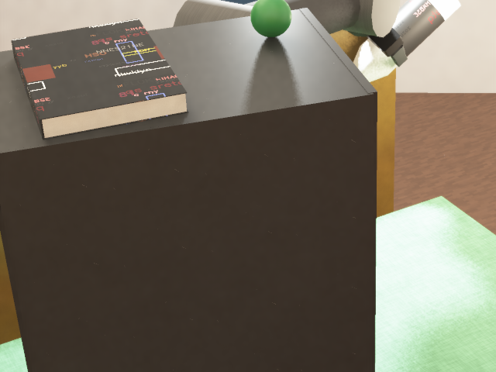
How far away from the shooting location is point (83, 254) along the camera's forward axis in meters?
1.27

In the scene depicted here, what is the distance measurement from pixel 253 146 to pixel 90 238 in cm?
21.4

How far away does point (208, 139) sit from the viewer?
1.24m

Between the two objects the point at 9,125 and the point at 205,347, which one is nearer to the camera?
the point at 9,125

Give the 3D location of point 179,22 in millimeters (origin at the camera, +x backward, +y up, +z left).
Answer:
(-1570, 233, 98)

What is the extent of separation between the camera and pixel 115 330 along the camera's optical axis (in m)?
1.33

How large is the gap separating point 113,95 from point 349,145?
0.28 metres

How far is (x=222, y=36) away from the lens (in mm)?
1426

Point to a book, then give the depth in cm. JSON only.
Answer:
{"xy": [96, 78], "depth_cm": 127.3}

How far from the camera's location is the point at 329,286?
4.516 feet

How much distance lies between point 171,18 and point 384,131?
2.49m

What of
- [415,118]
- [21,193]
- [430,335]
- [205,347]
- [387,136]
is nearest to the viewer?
[21,193]

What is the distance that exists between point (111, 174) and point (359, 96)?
0.29 m

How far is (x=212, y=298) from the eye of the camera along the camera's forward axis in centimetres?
134.2

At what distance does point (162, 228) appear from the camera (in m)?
1.28

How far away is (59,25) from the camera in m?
4.65

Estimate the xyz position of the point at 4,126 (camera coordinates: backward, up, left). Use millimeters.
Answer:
(-1235, 66, 273)

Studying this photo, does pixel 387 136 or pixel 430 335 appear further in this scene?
pixel 387 136
